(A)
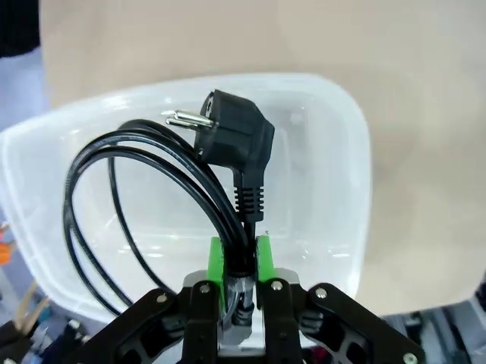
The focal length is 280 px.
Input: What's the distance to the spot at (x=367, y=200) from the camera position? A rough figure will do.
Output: 15 centimeters
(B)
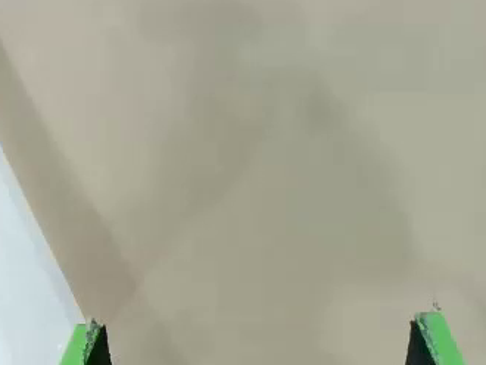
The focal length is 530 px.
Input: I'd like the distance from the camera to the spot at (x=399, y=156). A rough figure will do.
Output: 24 centimeters
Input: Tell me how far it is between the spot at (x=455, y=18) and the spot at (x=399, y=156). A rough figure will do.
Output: 8 centimeters
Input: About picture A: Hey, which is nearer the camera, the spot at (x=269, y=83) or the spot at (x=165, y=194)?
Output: the spot at (x=269, y=83)
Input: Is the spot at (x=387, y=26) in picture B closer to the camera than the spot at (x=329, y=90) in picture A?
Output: no
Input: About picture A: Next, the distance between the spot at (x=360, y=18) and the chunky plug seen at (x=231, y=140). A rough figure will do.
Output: 19 centimeters
